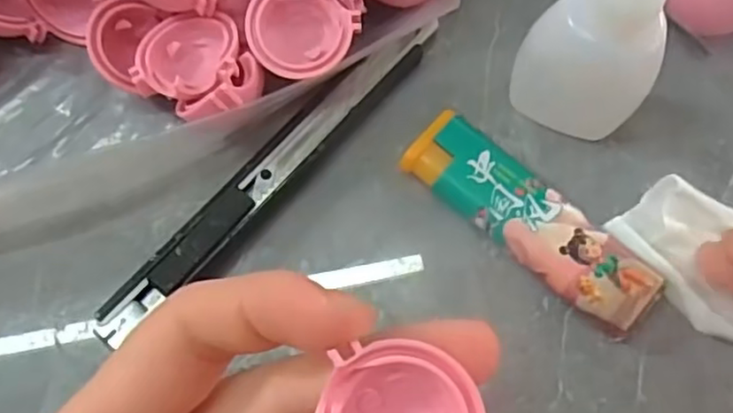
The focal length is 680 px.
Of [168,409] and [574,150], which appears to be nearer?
[168,409]

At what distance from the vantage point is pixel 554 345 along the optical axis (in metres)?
0.192

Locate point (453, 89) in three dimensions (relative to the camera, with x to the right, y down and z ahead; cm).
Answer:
(2.8, -3.7, 21.5)

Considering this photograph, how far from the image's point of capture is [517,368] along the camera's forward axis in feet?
0.623

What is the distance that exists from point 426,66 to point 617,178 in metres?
0.068

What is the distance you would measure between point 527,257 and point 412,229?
3.4 cm

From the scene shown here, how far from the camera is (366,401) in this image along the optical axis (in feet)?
0.409

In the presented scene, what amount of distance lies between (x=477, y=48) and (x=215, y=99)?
0.284ft

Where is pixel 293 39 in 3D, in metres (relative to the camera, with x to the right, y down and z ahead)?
(-0.021, -0.049, 0.199)

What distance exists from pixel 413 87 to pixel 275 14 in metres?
0.048

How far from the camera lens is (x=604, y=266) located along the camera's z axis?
0.616ft

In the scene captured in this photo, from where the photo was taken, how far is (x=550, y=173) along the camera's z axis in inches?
8.10

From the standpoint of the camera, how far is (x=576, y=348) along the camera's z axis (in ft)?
0.630

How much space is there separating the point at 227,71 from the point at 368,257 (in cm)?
6.7

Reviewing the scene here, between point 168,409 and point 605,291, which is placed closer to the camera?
point 168,409

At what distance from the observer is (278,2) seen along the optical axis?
0.198 metres

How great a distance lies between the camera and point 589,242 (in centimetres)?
19.0

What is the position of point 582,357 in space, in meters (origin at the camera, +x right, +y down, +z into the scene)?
(0.061, 0.043, 0.191)

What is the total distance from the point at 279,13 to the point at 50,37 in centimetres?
7.7

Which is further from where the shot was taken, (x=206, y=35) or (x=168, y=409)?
(x=206, y=35)

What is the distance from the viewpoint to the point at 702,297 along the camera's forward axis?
0.193 metres

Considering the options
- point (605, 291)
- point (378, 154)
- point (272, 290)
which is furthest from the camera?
point (378, 154)

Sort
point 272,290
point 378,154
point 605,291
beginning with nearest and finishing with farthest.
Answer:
point 272,290, point 605,291, point 378,154
